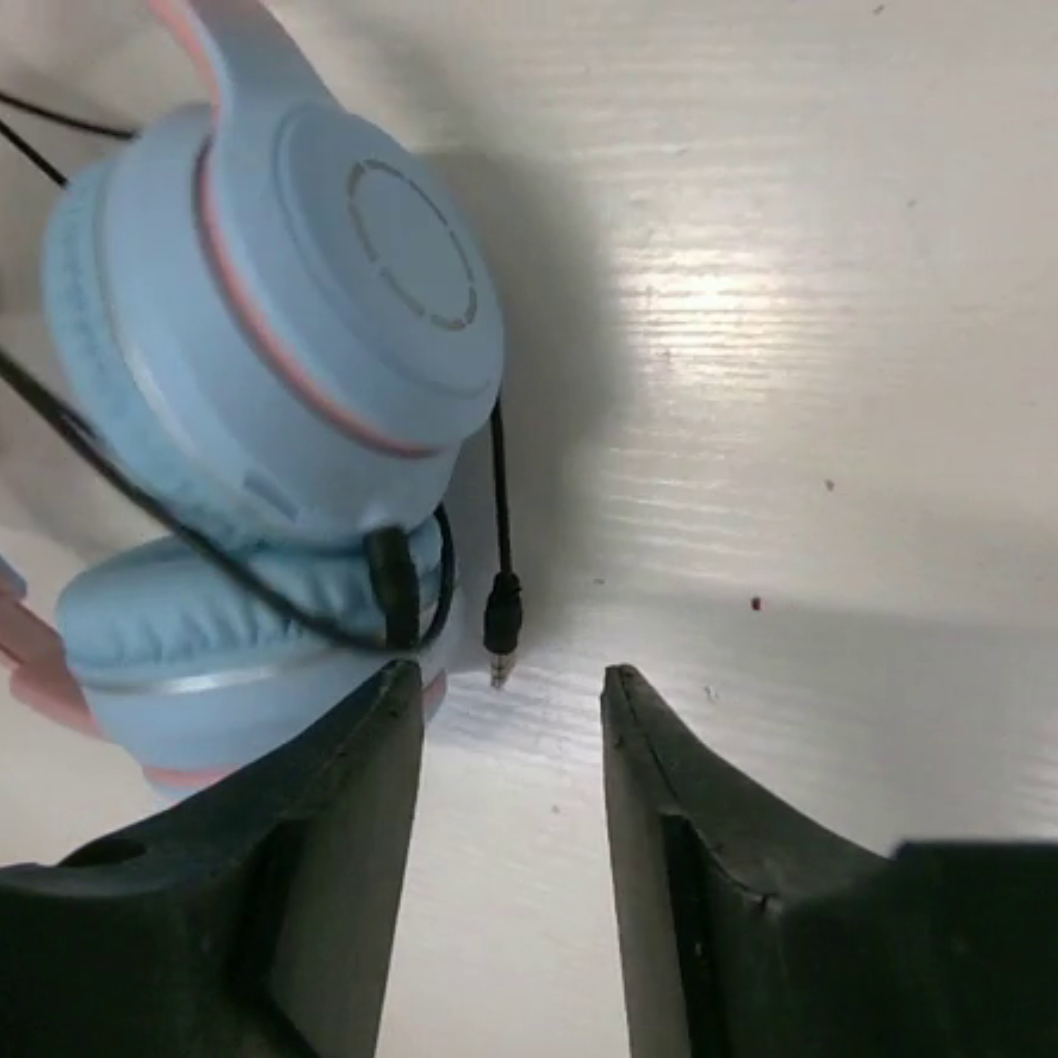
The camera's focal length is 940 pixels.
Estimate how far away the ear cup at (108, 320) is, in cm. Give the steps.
Real size ~ 6.0 cm
Edge pixels: (61, 200), (188, 524)
Size in the image = sqrt((188 - 61)**2 + (524 - 200)**2) = 348 px
Distance = focal length * real size / size in the image = 940 * 6.0 / 348 = 16.2 cm
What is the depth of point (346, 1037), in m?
0.098
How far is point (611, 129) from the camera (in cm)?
19.4
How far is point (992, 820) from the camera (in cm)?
19.1
